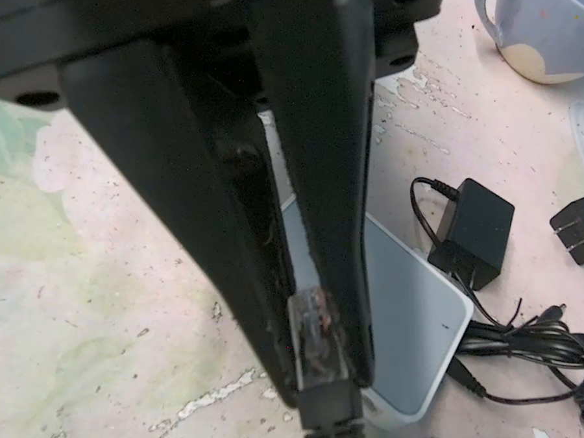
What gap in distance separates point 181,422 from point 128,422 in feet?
0.062

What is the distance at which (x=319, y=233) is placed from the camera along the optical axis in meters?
0.086

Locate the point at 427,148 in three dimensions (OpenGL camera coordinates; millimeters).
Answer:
(94, 45, -290)

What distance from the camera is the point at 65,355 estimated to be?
0.187m

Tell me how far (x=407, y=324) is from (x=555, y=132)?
24.3 centimetres

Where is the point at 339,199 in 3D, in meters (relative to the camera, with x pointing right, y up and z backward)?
(0.010, 0.003, -0.083)

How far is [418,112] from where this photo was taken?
30.6 centimetres

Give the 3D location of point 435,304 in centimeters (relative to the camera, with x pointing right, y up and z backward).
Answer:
(7.0, -3.9, -20.5)

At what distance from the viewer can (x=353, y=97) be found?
3.01 inches

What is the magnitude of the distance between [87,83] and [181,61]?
16 millimetres

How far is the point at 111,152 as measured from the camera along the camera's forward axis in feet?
0.275

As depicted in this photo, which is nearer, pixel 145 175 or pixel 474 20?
pixel 145 175

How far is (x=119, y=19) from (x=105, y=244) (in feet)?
0.493

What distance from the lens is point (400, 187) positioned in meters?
0.267

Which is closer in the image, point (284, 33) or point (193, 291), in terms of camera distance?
point (284, 33)

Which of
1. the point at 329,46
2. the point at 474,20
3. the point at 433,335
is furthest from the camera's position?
the point at 474,20

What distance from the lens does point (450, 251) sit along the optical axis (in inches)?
9.00

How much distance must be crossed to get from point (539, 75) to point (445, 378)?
270 mm

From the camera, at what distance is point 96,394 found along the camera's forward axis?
0.598ft

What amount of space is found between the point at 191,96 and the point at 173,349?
13.6 cm

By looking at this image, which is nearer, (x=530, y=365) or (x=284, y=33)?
(x=284, y=33)

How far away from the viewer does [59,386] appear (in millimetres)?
182

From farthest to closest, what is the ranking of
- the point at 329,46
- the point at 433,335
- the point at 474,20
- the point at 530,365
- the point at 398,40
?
the point at 474,20 → the point at 530,365 → the point at 433,335 → the point at 398,40 → the point at 329,46
